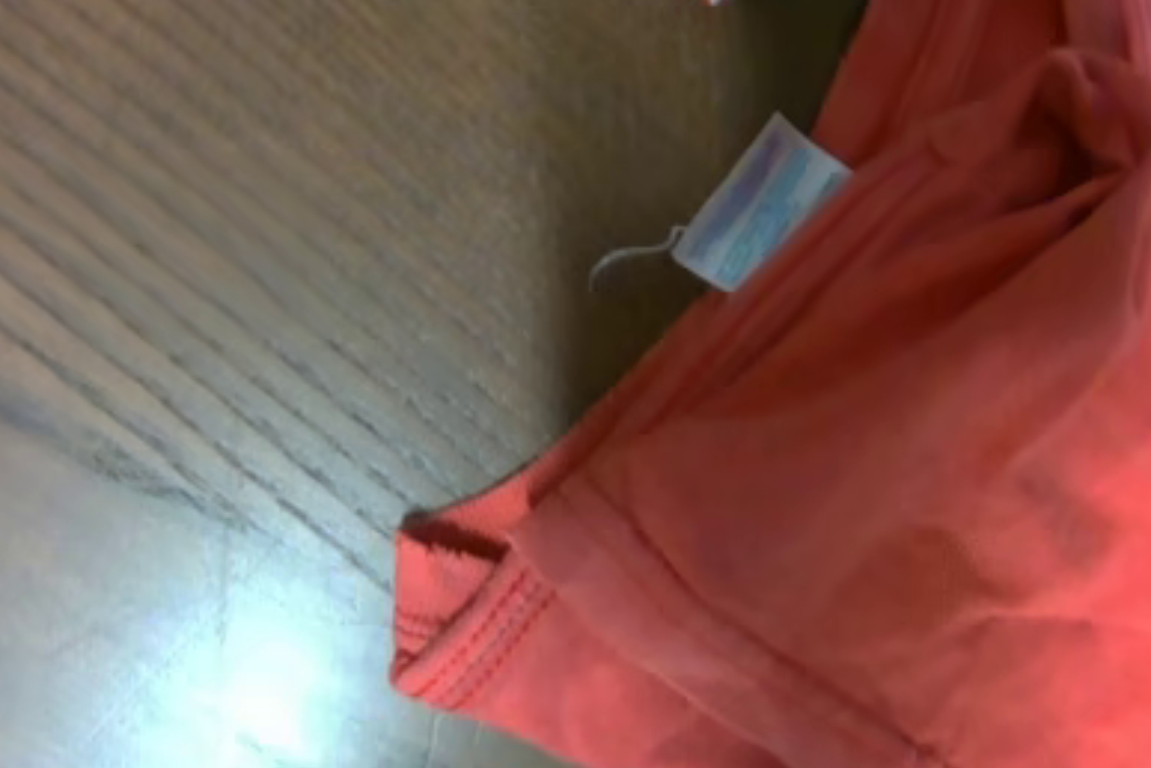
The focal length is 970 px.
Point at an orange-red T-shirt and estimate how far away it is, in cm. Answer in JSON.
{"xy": [997, 519], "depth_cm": 19.0}
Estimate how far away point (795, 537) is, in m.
0.18
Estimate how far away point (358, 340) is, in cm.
17.7
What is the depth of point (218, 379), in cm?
17.4
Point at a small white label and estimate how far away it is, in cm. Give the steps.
Pixel: (786, 177)
Edge pixels: (706, 280), (812, 143)
Span in pixels = √((812 - 706)² + (280 - 143)²) = 173 px
Physical span ≈ 3.3 cm
Depth = focal length × physical span / span in pixels = 970 × 3.3 / 173 = 18.5 cm
